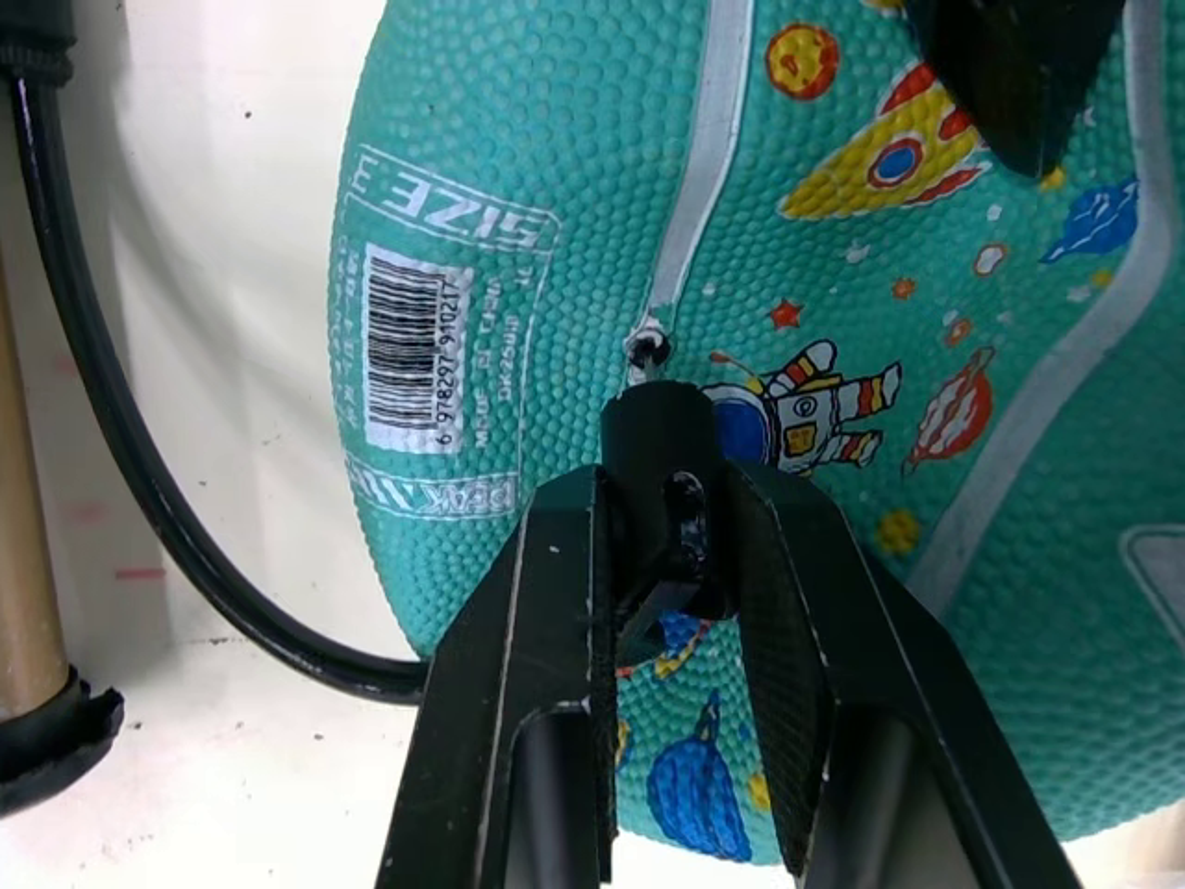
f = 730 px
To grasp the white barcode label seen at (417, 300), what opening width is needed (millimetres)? 13 mm
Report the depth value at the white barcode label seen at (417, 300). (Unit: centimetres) 9.6 cm
